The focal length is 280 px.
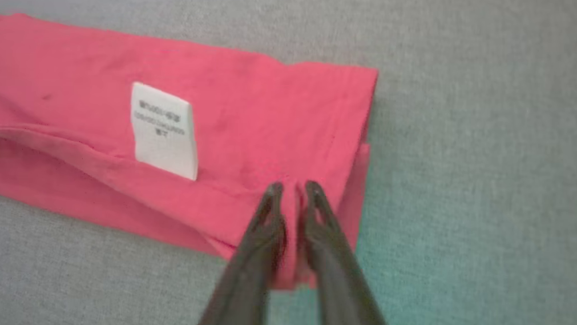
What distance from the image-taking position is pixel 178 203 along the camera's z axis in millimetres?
130

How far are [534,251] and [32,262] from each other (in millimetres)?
274

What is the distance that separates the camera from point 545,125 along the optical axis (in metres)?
0.141

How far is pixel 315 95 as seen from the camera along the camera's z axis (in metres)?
0.145

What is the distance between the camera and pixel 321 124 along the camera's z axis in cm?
13.8

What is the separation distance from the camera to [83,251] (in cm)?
16.1

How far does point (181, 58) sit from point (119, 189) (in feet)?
0.275

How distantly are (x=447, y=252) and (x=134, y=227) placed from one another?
0.162 metres

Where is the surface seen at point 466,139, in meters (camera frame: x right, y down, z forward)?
(0.092, -0.012, 0.143)

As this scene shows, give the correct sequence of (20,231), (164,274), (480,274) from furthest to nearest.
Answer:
(20,231), (164,274), (480,274)

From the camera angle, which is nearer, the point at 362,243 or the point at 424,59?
the point at 362,243

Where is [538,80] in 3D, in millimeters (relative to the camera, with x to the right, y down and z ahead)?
(136, -45, 149)

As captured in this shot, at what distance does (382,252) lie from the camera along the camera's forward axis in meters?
0.133

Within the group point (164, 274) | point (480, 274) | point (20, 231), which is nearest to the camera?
point (480, 274)

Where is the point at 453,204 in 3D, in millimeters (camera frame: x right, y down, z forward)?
(80, 21, 135)

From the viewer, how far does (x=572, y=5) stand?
0.164m

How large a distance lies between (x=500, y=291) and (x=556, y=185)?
0.059 metres

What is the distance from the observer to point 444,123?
14.8cm

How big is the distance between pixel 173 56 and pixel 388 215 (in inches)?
6.00

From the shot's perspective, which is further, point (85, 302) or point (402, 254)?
point (85, 302)

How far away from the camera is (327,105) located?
141mm

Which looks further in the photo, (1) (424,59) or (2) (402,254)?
(1) (424,59)

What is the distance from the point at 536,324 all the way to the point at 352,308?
119 mm
